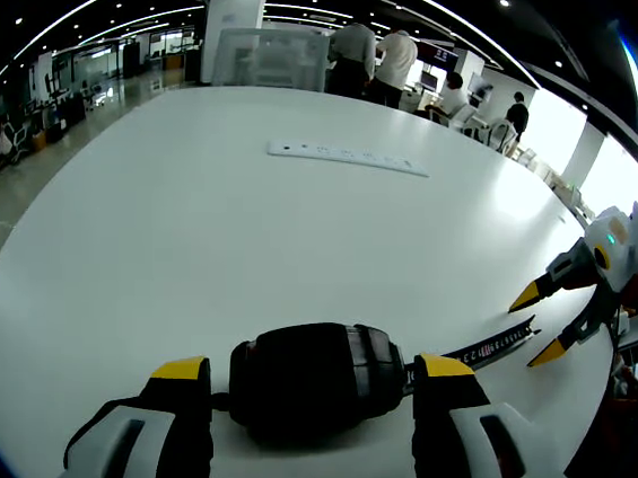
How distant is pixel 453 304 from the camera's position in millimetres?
203

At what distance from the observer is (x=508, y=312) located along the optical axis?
20.5 cm

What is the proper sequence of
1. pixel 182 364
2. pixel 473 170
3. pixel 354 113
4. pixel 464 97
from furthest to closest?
1. pixel 464 97
2. pixel 354 113
3. pixel 473 170
4. pixel 182 364

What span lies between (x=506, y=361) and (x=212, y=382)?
260mm

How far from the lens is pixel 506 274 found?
9.97 inches

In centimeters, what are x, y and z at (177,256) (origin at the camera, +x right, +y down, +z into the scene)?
(-12.4, 1.5, 18.5)

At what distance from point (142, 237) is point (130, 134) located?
330mm

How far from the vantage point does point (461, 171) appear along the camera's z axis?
0.467 meters

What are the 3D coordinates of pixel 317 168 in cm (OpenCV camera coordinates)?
(-0.2, -9.9, 32.7)

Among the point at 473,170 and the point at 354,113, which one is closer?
the point at 473,170

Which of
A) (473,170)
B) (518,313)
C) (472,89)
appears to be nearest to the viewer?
(518,313)

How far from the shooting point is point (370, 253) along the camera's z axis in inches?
9.09

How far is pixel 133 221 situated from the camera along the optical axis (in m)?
0.200

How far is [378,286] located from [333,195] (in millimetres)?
130

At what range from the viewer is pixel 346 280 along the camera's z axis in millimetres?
203

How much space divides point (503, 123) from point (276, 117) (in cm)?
315.5

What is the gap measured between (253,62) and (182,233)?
0.878m

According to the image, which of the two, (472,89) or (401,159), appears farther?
(472,89)

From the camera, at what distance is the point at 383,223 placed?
0.268 metres

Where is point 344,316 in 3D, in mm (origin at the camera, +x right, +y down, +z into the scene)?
(20, 60, 179)

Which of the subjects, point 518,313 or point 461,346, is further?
point 518,313

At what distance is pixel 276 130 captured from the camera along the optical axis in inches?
15.93

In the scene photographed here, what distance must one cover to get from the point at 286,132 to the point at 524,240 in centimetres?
49.5
